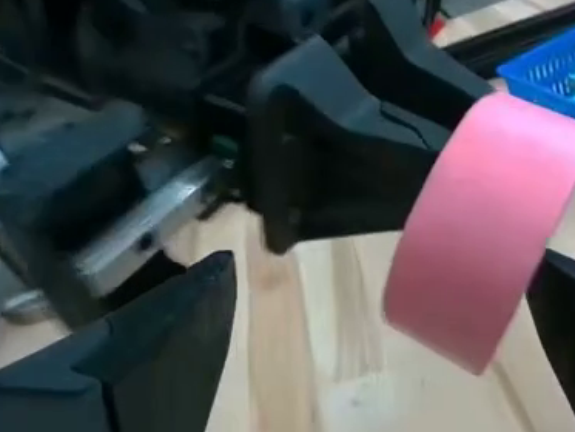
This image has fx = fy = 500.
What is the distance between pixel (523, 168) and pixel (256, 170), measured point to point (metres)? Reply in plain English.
The Euclidean distance from pixel (523, 168) to pixel (256, 170) measures 0.064 m.

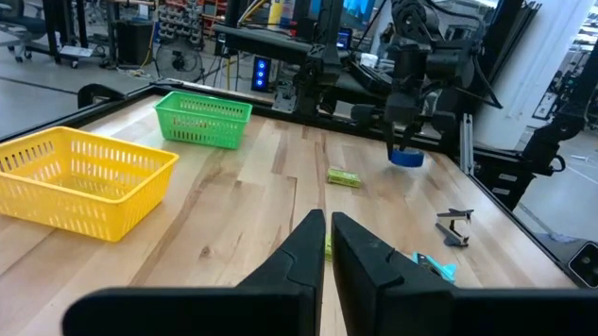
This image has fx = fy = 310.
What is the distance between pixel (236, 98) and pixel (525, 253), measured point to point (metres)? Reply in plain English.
The Euclidean distance from pixel (236, 98) to pixel (525, 253) measures 0.659 m.

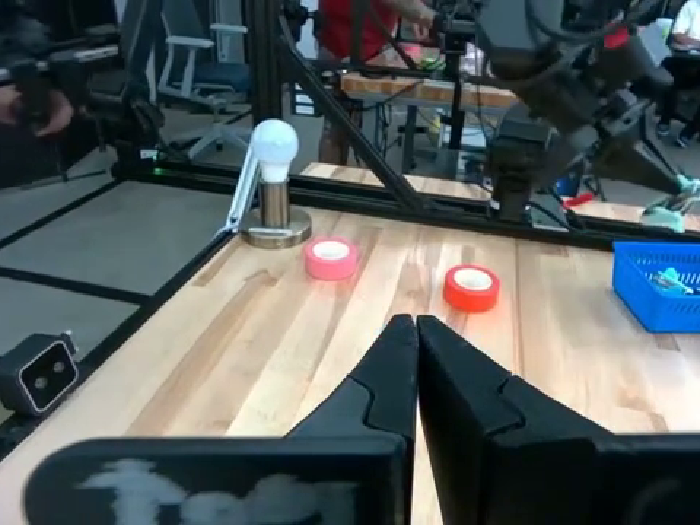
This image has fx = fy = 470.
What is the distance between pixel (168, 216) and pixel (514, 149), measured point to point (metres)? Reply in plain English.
The Euclidean distance from pixel (168, 216) to pixel (514, 149) measures 2.281 m.

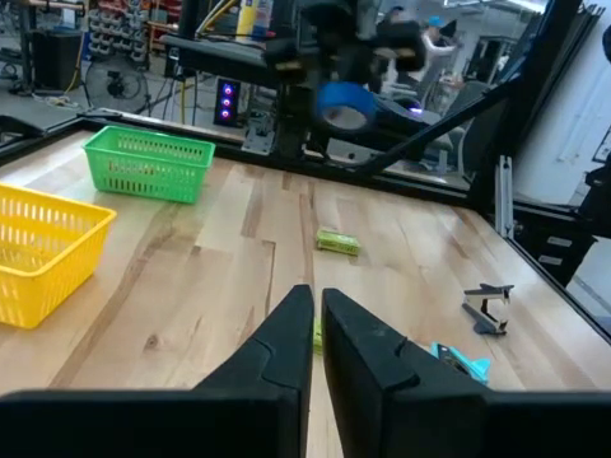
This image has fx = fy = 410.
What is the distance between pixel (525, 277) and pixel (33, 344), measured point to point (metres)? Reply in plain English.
The Euclidean distance from pixel (525, 277) to pixel (33, 344) measures 0.573 m.

